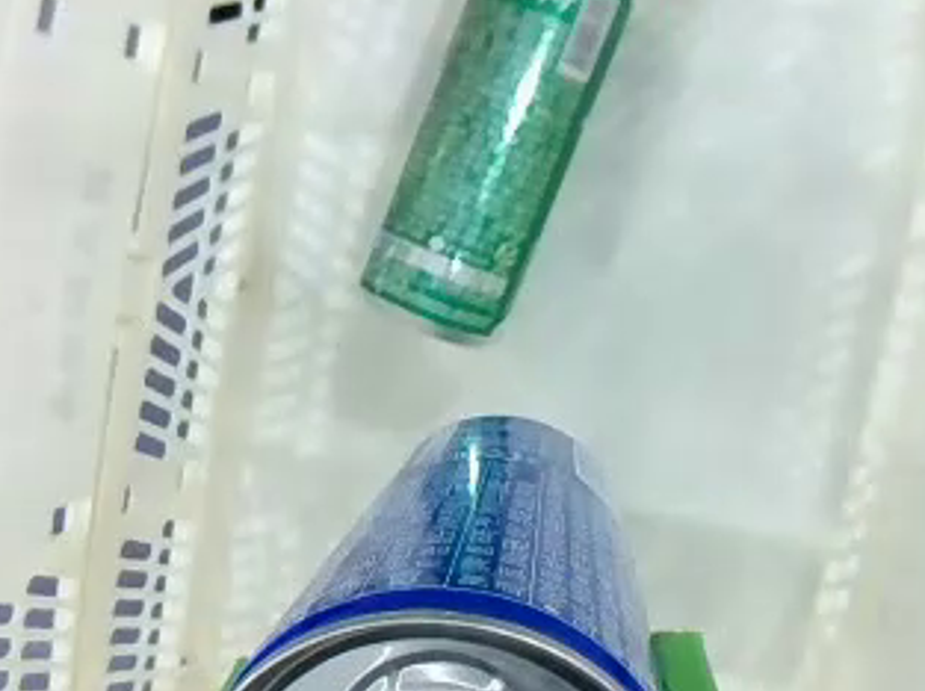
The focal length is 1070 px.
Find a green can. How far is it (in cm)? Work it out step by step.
Pixel: (497, 131)
Endpoints: (427, 108), (569, 167)
Span in pixels = √((569 − 427)² + (167 − 108)²) = 154 px
Real span ≈ 4.9 cm
Depth = focal length × real span ÷ span in pixels = 1070 × 4.9 ÷ 154 = 34.0 cm
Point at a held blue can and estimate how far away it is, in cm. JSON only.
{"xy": [477, 659], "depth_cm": 10.8}
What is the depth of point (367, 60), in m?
0.38
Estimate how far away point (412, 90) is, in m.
0.38
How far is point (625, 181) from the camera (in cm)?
36.5
